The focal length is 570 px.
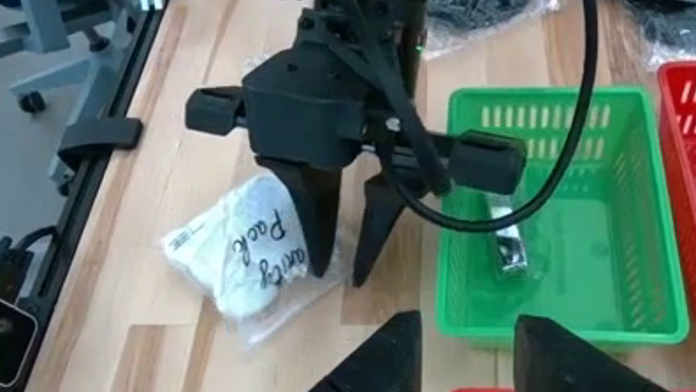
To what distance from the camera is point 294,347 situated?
329mm

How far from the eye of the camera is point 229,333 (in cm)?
34.3

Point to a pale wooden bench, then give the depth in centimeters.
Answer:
(115, 232), 40.2 centimeters

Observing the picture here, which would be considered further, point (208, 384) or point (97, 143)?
point (97, 143)

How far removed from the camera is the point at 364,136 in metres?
0.248

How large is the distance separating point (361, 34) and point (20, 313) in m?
0.260

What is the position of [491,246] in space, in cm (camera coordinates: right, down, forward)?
(8.6, 3.0, 33.2)

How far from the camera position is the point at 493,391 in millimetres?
236

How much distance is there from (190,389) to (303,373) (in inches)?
2.57

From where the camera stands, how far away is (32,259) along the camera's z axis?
40.2 centimetres

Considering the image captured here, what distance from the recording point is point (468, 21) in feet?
1.467

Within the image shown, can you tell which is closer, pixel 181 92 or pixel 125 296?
pixel 125 296

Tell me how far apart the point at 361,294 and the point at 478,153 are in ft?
0.400

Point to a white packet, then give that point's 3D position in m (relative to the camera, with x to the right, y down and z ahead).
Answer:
(241, 246), at (-0.062, 0.031, 0.344)

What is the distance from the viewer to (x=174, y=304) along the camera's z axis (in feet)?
1.186

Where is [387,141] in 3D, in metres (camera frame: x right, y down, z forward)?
(0.019, -0.025, 0.266)

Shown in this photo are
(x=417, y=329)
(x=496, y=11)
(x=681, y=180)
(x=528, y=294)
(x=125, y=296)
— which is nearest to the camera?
(x=417, y=329)

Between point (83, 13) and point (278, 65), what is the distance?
1225 millimetres

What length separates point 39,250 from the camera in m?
0.405
